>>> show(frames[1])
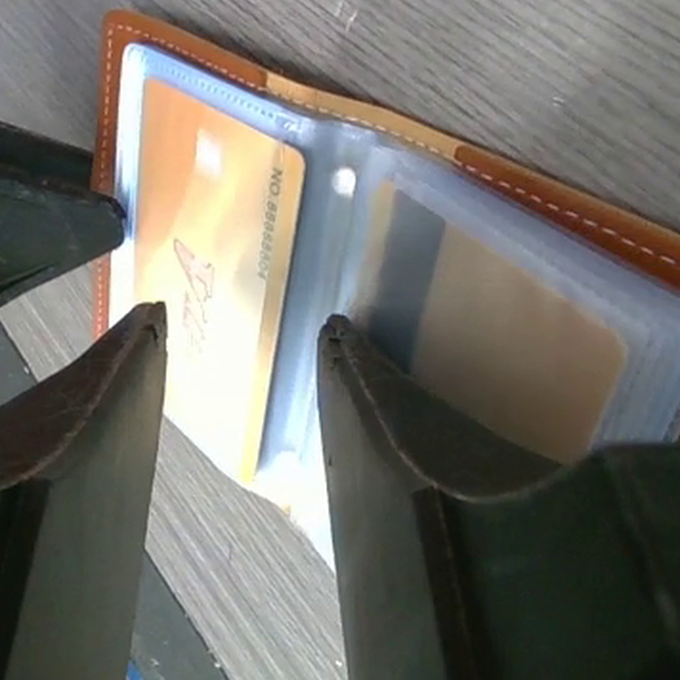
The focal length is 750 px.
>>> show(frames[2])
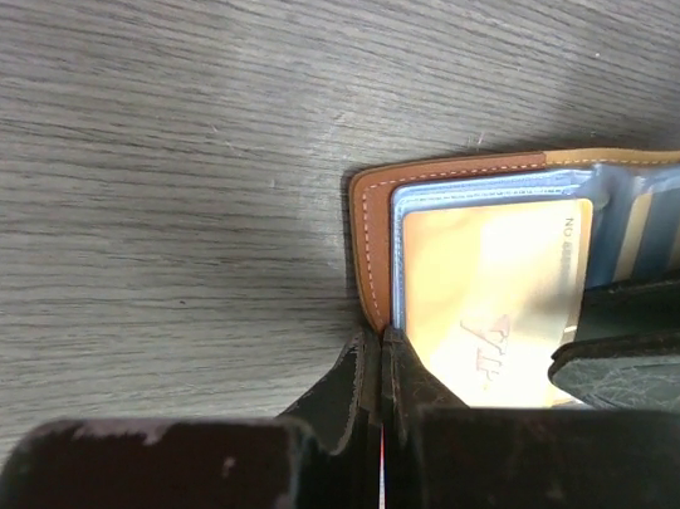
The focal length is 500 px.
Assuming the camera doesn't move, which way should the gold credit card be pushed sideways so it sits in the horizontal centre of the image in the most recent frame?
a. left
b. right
a.
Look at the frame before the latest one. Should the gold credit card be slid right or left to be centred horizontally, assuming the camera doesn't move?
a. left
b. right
b.
